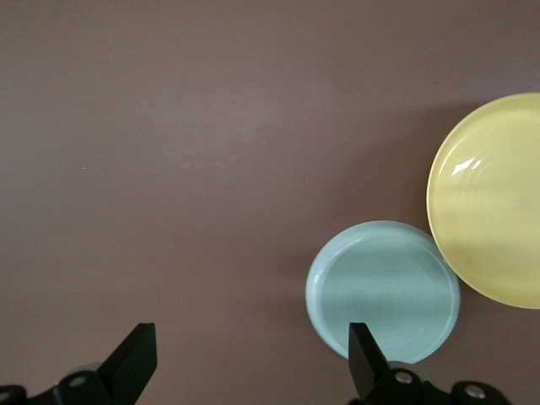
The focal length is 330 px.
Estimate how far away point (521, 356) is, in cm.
38.8
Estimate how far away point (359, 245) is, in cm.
36.4
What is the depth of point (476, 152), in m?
0.358
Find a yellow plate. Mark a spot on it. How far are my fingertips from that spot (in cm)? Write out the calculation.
Where the fingertips would meet: at (252, 329), depth ~ 16.4 cm
Yellow plate: at (484, 176), depth ~ 36.0 cm
Forward = object depth - fingertip depth = 36.0 - 16.4 = 19.6 cm
Right of the fingertips ~ 24.6 cm
Down from the fingertips ~ -9.5 cm
Straight-line distance = sqrt(forward**2 + right**2 + down**2) = sqrt(19.6**2 + 24.6**2 + (-9.5)**2) = 32.9 cm
